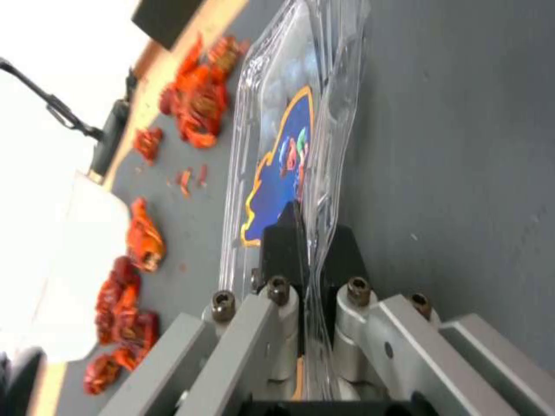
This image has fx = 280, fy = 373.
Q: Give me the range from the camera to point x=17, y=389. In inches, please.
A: 5.7 inches
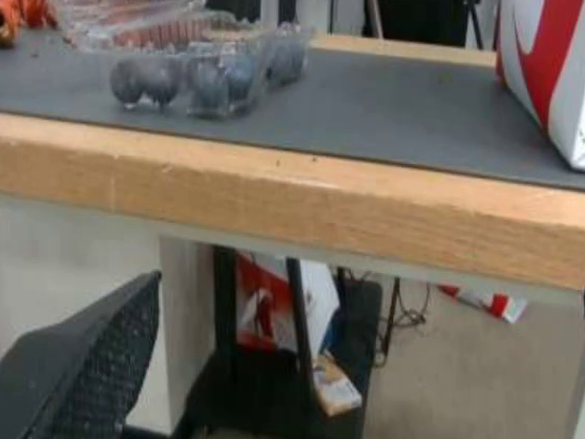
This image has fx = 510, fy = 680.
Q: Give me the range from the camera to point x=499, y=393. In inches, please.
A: 56.5 inches
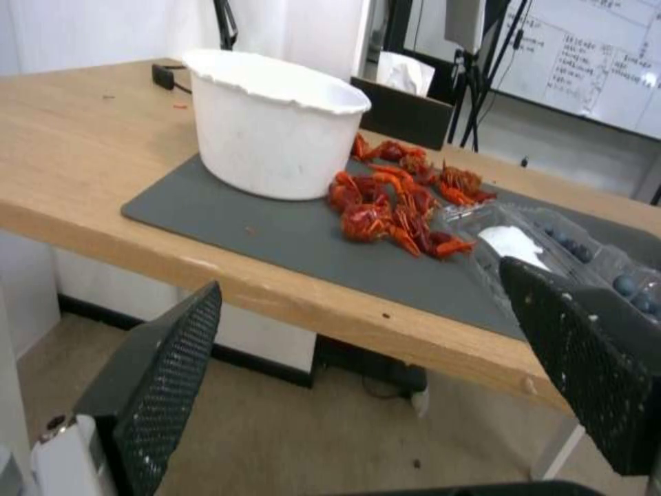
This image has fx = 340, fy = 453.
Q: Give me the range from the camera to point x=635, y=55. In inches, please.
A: 88.4 inches
